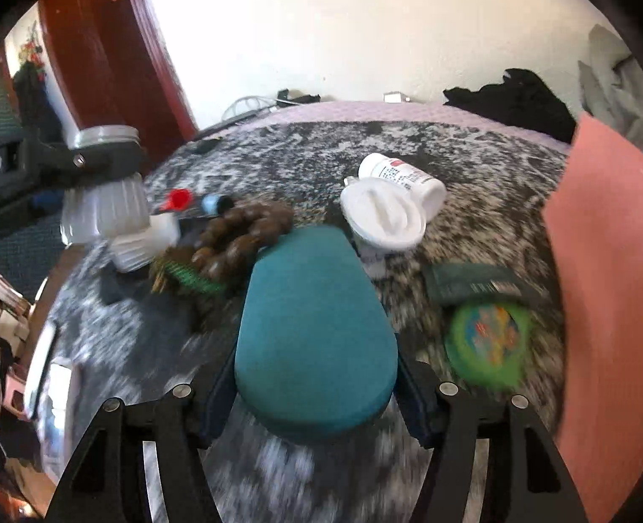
Operator: From the camera's point of view, is the white pill bottle seen at 405,178 or the surface at 508,318 farther away? Tell me briefly. (Use unknown if it's out of view.)
Robot: The white pill bottle seen at 405,178 sits farther back.
Operator: Distance from the surface at 418,301 to the surface at 395,413? Answer in centimeters. Tell me briefly.
Robot: roughly 7.6 cm
Operator: which of the surface at 254,293 and the surface at 405,208 does the camera see from farther away
Tell me briefly.
Robot: The surface at 405,208 is farther.
Operator: Point to a dark green packet, then give the depth in centimeters. (Use unknown if it's out of view.)
Robot: 473,284, 15.0 cm
Operator: Guess how far the green round tin is from the lens. Answer in centimeters. Tell me briefly. (Use unknown if it's out of view.)
Robot: The depth is 12.4 cm.
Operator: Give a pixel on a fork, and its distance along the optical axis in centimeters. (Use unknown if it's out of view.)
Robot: unknown
Operator: Under 7 cm from the camera, the teal oval case? (Use unknown if it's out of view.)
Robot: no
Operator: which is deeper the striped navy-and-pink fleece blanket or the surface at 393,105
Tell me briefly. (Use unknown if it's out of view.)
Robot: unknown
